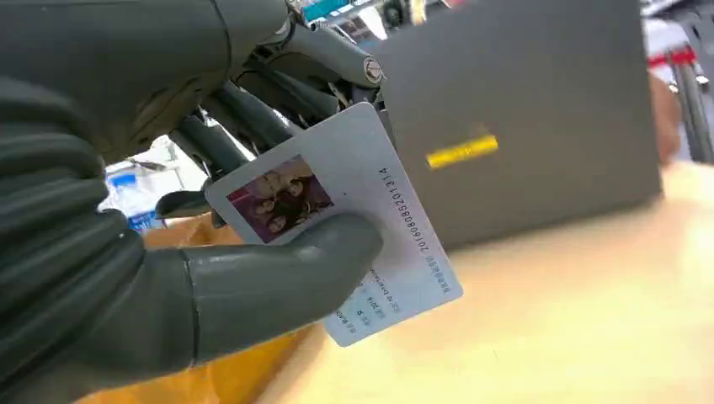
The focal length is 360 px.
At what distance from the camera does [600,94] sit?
324 millimetres

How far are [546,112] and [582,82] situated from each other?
37 millimetres

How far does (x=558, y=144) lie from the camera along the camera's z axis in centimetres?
34.7

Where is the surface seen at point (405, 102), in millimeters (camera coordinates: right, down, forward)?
(40, -109, 372)

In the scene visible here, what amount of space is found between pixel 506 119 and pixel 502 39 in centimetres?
7.3

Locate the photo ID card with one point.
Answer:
[364,172]

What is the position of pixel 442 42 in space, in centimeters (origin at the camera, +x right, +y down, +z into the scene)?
(7.3, -15.9, 34.5)

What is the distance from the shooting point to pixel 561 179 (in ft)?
1.172

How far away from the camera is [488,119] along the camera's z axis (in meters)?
0.356

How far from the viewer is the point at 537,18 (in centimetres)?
31.8

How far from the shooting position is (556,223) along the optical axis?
380 millimetres

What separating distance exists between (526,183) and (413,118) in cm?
13.2

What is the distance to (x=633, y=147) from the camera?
33.2cm

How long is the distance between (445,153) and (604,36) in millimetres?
167

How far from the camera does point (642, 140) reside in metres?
0.329
